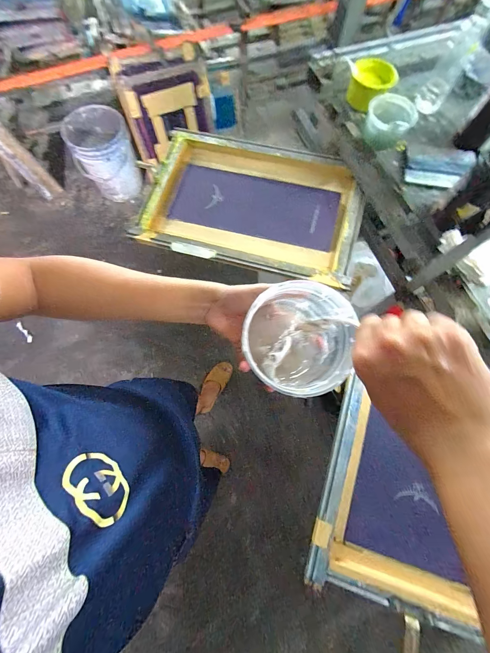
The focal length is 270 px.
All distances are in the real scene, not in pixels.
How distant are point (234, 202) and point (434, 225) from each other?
0.557 m

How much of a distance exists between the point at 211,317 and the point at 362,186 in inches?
26.63

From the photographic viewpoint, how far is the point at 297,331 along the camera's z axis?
0.366m

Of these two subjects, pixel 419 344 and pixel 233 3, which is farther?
pixel 233 3

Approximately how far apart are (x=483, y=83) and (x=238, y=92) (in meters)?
1.472

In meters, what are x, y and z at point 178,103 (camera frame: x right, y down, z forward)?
(-0.353, -1.186, 1.446)

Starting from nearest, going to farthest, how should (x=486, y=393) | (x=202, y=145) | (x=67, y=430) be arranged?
1. (x=486, y=393)
2. (x=67, y=430)
3. (x=202, y=145)

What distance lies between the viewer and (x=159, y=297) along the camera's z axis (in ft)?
1.226

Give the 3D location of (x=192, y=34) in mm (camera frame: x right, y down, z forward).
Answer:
(-265, -1490, 1388)

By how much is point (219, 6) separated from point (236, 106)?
81.8 centimetres

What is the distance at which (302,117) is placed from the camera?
2.938 ft

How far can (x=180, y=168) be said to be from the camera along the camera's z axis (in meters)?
0.917

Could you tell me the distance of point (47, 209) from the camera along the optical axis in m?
1.737

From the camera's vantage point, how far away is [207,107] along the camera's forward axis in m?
1.493

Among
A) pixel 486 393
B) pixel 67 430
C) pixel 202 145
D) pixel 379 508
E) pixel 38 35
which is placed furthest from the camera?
pixel 38 35

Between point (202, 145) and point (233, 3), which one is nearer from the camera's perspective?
point (202, 145)

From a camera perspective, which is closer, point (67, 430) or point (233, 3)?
point (67, 430)

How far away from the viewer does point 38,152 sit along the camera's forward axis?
1801 mm

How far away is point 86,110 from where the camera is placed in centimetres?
153.8

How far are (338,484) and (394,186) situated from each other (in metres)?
0.767

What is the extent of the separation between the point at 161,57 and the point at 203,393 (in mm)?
1603

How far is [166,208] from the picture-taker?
3.006 feet

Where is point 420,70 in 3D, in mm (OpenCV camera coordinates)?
(569, -832, 885)
